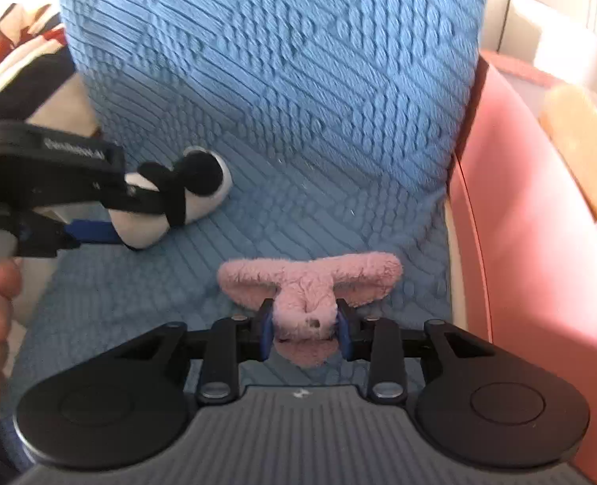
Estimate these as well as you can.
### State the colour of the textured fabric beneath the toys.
The textured fabric is blue.

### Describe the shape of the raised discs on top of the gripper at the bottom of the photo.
Round and flat

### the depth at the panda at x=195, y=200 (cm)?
Approx. 19.4cm.

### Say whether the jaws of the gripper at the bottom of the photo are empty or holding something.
Holding a soft toy

